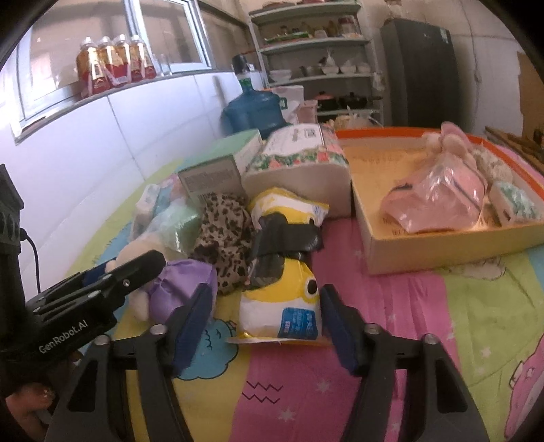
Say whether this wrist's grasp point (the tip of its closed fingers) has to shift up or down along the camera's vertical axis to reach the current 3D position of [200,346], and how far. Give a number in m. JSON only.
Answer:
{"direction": "down", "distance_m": 0.037}

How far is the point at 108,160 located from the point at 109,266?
0.356m

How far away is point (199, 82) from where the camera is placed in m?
0.669

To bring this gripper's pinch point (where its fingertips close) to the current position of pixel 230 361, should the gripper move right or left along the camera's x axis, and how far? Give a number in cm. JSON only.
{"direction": "left", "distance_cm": 2.3}

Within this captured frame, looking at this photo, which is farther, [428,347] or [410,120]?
[410,120]

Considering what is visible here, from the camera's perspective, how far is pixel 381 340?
64mm

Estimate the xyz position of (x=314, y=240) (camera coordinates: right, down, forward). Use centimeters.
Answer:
(2.7, 0.5, 11.8)

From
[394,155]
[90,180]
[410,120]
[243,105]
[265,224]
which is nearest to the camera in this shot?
[265,224]

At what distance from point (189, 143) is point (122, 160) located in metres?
0.296

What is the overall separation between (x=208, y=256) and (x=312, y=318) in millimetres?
94

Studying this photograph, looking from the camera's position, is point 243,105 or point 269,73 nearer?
point 243,105

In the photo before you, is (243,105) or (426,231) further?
(243,105)

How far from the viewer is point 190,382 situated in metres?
0.097

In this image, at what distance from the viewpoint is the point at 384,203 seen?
0.148 metres

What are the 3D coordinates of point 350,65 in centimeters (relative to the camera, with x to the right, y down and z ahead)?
(70.2, -140.4, 124.9)

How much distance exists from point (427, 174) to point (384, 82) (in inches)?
72.24

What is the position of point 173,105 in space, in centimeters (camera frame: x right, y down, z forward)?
(-30.7, -41.3, 54.8)

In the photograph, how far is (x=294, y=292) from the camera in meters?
0.102

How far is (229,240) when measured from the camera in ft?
0.529

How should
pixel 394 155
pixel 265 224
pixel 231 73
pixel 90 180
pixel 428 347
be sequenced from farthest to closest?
pixel 231 73, pixel 90 180, pixel 394 155, pixel 265 224, pixel 428 347

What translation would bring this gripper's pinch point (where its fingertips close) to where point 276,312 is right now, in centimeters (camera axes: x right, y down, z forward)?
(0.4, 0.3, -3.2)

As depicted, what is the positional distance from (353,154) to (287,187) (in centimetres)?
15.9

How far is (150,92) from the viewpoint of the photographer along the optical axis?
442 millimetres

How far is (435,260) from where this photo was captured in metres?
0.103

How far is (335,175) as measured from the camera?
0.477 feet

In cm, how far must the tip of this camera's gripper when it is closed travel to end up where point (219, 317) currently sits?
4.0

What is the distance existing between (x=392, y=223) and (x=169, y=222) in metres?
0.187
